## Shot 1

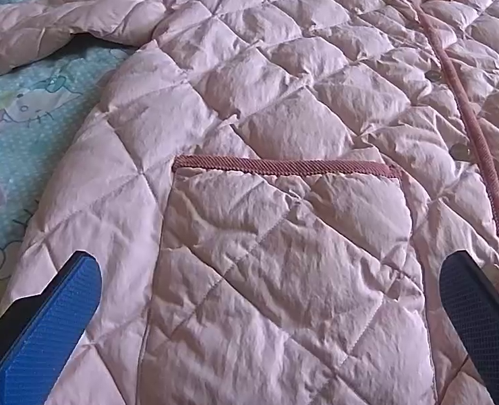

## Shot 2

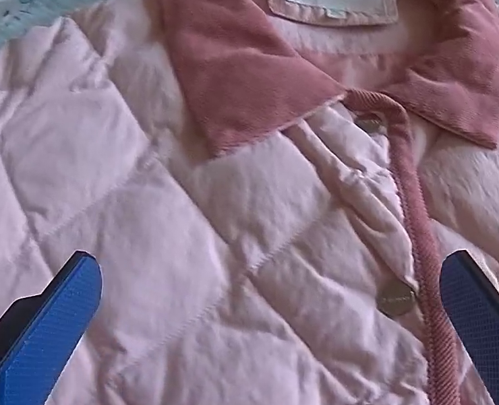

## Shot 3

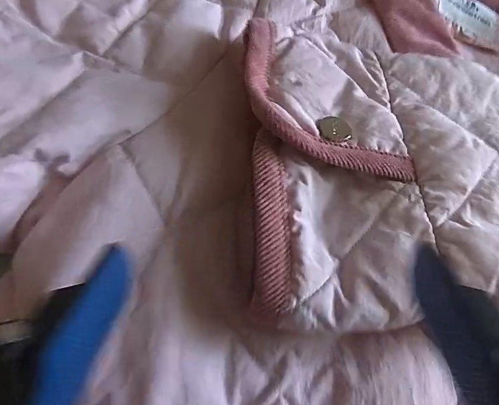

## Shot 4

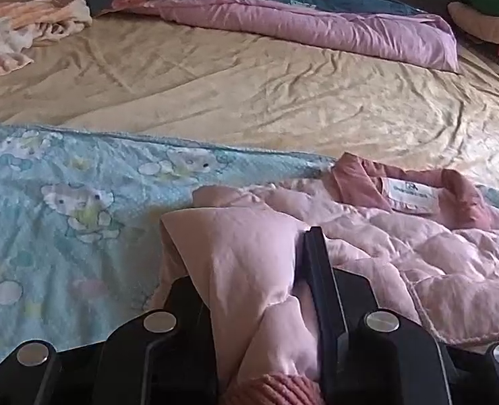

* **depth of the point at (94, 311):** 14.1in
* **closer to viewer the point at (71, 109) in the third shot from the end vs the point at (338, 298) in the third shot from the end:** the point at (338, 298) in the third shot from the end
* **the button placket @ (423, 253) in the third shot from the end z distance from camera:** 6.6in
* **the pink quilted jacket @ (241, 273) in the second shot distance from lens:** 6.7in
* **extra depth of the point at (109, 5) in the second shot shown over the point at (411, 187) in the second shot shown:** 2.3in
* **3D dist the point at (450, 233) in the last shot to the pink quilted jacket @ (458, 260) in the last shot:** 1.9in
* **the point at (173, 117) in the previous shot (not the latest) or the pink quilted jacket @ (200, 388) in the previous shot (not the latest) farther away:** the point at (173, 117) in the previous shot (not the latest)
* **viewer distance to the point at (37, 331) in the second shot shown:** 3.1in
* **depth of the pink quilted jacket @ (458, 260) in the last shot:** 14.5in
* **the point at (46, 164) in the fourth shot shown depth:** 20.3in
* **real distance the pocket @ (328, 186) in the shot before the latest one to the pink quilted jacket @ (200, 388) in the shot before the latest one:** 3.6in
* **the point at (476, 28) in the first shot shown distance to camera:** 15.6in
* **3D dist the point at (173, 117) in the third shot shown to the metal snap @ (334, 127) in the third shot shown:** 2.8in
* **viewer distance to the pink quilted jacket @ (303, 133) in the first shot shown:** 10.9in
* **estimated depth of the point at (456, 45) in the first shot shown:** 14.7in
